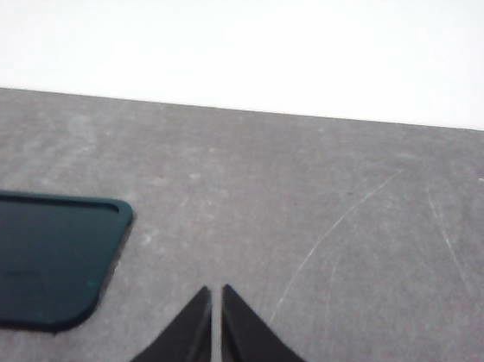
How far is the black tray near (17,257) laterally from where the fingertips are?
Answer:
left 160 mm
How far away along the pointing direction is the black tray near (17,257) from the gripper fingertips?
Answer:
~177 mm
